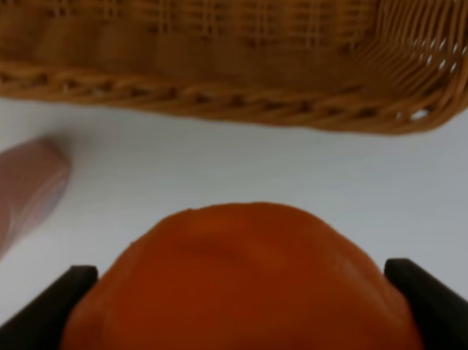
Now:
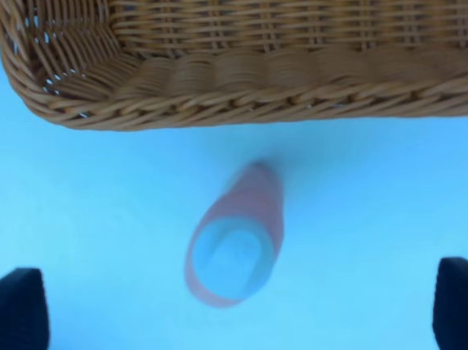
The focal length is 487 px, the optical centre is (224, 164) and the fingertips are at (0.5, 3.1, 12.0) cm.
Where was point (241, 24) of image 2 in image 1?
out of view
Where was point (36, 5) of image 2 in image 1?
out of view
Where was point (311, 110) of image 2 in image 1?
[68, 93]
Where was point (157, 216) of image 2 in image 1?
out of view
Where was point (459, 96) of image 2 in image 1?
[216, 99]
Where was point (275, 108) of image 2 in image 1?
[27, 84]
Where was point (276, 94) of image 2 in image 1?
[26, 68]
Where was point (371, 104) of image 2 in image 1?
[131, 95]
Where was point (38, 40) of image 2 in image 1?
out of view
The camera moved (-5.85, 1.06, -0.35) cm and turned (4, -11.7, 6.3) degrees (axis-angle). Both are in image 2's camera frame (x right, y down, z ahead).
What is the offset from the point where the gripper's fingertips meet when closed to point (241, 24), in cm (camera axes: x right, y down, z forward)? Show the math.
In image 1: out of view, so can't triangulate
Depth ≈ 27.0 cm
Right of the camera = (x - centre x) × depth / focal length = (241 - 224) × 27.0 / 487 = 0.9 cm
Down from the camera = (y - centre y) × depth / focal length = (24 - 164) × 27.0 / 487 = -7.8 cm
Offset = (right, down, depth) - fingertips = (0.9, -7.8, 27.0) - (0.5, 3.1, 12.0) = (0.4, -10.9, 15.0) cm
Between the fingers? no
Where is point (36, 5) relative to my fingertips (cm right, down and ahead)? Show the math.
In image 1: out of view, so can't triangulate
Depth ≈ 22.0 cm
Right of the camera = (x - centre x) × depth / focal length = (36 - 224) × 22.0 / 487 = -8.5 cm
Down from the camera = (y - centre y) × depth / focal length = (5 - 164) × 22.0 / 487 = -7.2 cm
Offset = (right, down, depth) - fingertips = (-8.5, -7.2, 22.0) - (0.5, 3.1, 12.0) = (-9.0, -10.3, 10.0) cm
Between the fingers? no
